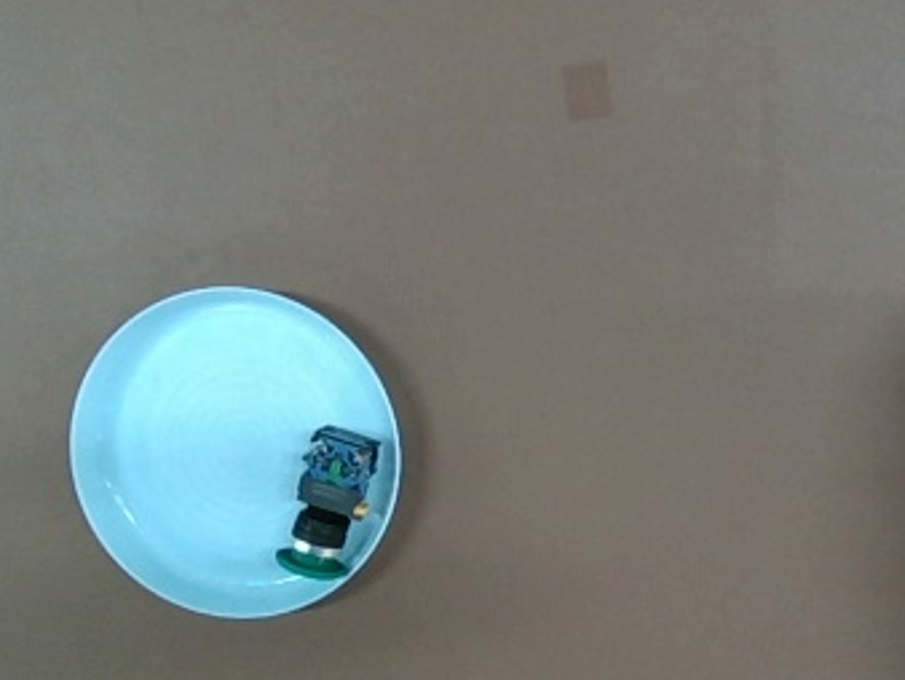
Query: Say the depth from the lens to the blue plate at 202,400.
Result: 58.1 cm
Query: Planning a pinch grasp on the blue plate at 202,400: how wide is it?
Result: 18.3 cm
